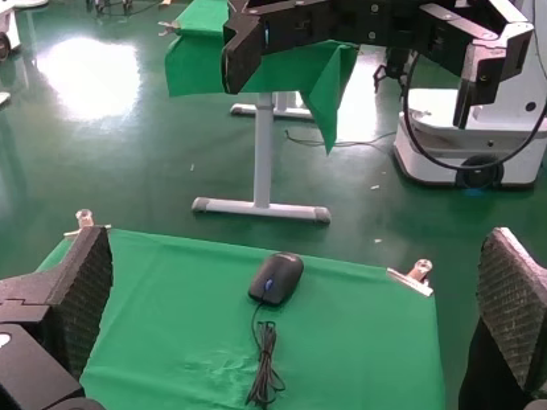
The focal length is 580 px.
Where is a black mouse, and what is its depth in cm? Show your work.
Location: (276, 278)
Opposite edges: (257, 268), (295, 287)
Apparent size = √((295 - 257)² + (287 - 268)²) = 42 px
Physical size ≈ 6.1 cm
Distance = focal length × physical size / apparent size = 580 × 6.1 / 42 = 84.2 cm
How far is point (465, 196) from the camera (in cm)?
234.0
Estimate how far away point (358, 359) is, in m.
0.732
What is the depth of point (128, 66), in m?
3.406
